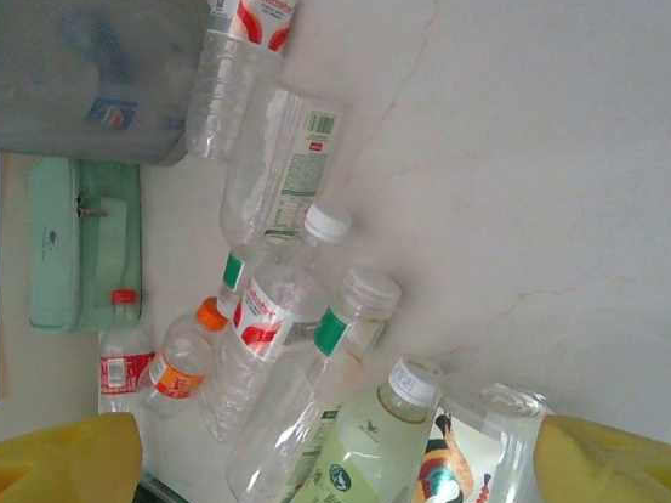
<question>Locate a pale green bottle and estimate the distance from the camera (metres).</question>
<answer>(363, 461), 0.28 m</answer>
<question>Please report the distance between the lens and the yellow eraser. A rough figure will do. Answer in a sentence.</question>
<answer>No yellow eraser in view, so I can't say.</answer>
